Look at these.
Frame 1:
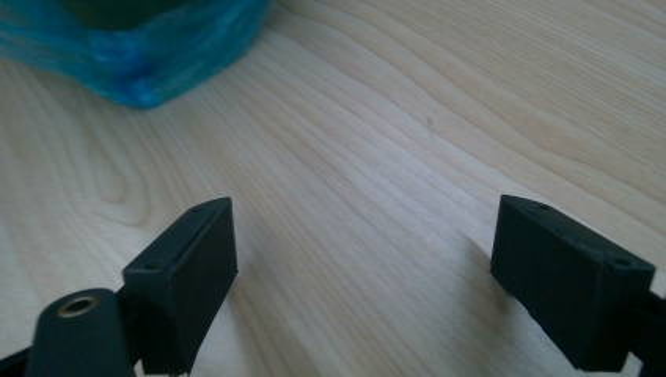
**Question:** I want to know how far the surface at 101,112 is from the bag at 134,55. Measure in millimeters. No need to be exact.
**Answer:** 31

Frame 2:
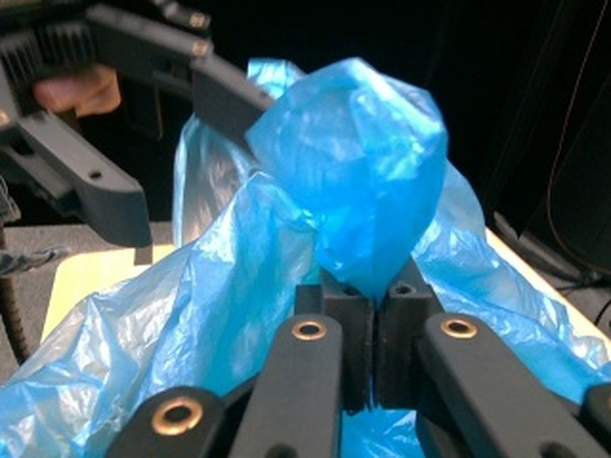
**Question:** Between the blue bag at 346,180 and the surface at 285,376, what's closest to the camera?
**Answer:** surface at 285,376

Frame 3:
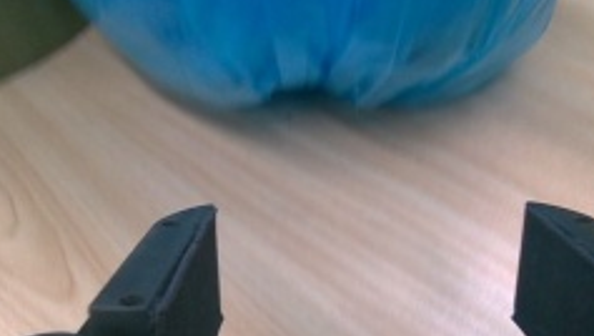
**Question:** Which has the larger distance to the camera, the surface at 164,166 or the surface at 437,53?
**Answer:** surface at 164,166

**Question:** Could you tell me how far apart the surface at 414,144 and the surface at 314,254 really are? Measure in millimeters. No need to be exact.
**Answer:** 61

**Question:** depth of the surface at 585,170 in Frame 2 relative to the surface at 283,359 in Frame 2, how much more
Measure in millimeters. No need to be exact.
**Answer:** 1282

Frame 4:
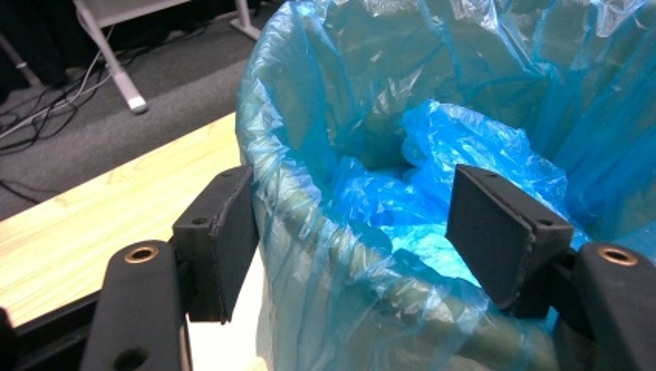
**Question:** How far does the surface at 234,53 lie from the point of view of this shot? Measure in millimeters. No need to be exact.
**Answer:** 1851

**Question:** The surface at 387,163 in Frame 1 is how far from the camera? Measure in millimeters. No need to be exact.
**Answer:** 124

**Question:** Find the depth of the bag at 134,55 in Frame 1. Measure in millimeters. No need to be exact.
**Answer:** 130

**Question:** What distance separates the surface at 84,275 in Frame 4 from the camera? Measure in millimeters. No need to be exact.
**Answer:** 291

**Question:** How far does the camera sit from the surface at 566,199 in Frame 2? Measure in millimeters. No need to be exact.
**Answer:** 1424

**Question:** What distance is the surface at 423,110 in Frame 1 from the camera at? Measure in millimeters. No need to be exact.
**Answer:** 135

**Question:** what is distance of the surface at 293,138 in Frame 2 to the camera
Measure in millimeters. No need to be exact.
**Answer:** 93

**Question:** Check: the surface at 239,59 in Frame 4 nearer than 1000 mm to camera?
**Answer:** no

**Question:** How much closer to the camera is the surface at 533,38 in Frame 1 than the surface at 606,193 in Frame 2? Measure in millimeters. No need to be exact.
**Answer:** 1182

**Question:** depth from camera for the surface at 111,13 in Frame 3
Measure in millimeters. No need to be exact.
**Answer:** 183

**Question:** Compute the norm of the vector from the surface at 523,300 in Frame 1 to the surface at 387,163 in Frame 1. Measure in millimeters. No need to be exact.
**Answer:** 63

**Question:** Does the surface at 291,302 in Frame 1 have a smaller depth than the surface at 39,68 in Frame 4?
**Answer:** yes

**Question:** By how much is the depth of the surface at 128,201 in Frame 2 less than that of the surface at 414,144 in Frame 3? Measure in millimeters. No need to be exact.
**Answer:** 95

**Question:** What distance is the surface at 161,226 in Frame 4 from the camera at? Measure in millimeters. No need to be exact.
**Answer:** 323

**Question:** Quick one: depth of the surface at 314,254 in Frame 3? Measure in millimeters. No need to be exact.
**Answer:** 182

